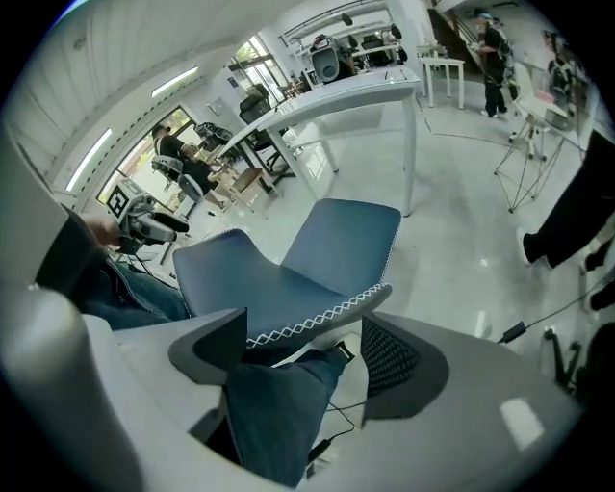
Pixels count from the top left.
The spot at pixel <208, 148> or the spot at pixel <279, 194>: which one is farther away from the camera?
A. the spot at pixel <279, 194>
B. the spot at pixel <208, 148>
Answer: B.
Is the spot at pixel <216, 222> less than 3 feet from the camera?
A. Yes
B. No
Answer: B.
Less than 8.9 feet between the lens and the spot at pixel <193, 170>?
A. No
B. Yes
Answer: B.
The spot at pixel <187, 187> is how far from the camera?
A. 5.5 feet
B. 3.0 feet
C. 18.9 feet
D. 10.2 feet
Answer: A.
